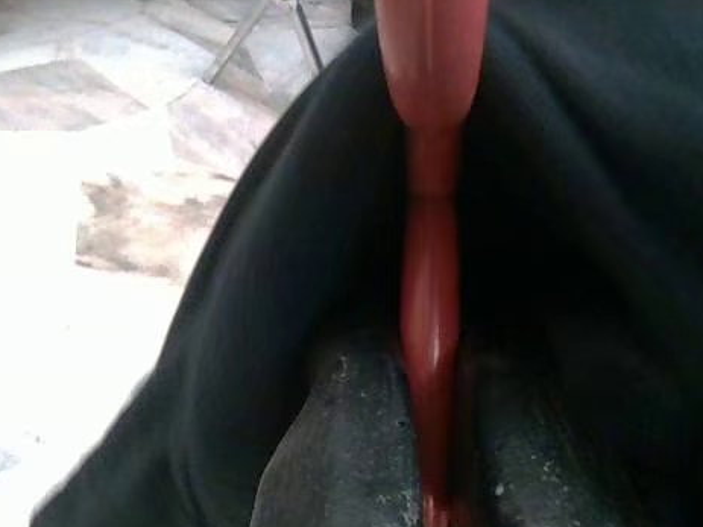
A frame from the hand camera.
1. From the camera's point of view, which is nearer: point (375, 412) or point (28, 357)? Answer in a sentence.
For point (375, 412) versus point (28, 357), closer to the camera is point (375, 412).
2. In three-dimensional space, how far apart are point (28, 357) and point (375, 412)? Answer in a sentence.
The real-world distance between point (28, 357) and point (375, 412) is approximately 93.9 centimeters.
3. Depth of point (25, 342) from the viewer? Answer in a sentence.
From the viewpoint of this photo, point (25, 342) is 88.8 centimeters away.
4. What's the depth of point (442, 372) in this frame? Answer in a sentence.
Point (442, 372) appears at a camera distance of 7.6 centimeters.
